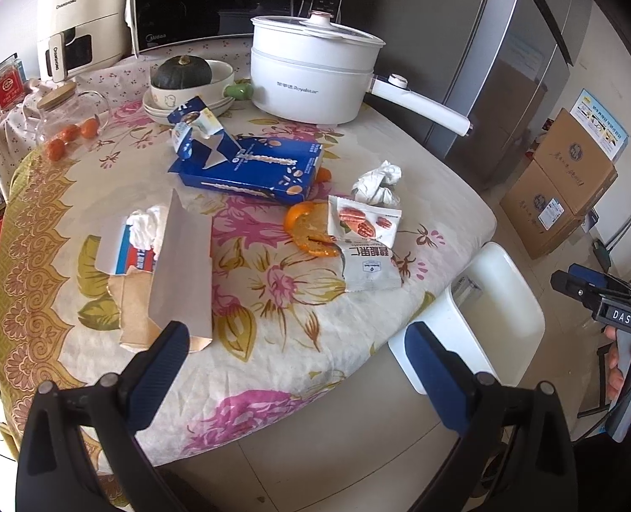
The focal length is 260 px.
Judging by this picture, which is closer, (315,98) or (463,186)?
(315,98)

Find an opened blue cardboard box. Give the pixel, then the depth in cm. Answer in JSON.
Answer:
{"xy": [257, 172], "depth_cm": 26.9}

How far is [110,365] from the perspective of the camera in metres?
0.161

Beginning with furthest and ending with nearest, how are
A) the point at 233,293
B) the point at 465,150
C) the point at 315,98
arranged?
the point at 465,150, the point at 315,98, the point at 233,293

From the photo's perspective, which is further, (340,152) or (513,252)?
(513,252)

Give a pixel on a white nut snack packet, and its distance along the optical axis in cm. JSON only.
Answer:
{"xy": [367, 243], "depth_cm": 25.8}

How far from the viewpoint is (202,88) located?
1.001 feet

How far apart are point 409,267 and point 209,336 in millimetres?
219

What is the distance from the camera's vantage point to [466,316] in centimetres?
52.0

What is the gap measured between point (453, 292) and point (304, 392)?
0.410 meters

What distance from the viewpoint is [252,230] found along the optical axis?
0.892 feet

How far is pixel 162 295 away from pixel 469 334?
0.365 m

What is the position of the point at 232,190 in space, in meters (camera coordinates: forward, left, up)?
(0.276, 0.093, 0.073)

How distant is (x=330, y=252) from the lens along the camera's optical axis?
0.268 m

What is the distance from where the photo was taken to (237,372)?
7.52 inches

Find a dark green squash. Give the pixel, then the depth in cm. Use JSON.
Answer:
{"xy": [185, 72], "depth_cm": 29.1}

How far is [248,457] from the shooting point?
14.60 inches

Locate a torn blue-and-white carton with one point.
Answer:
(192, 125)

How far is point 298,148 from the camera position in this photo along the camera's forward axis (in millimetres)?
289

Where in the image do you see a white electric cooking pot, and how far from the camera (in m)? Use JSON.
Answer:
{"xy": [308, 83], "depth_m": 0.330}

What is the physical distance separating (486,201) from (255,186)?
1.107 m

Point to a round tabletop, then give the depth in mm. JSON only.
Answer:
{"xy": [266, 323], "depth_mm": 220}

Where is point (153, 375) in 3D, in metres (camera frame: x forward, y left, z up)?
(0.069, 0.054, -0.042)
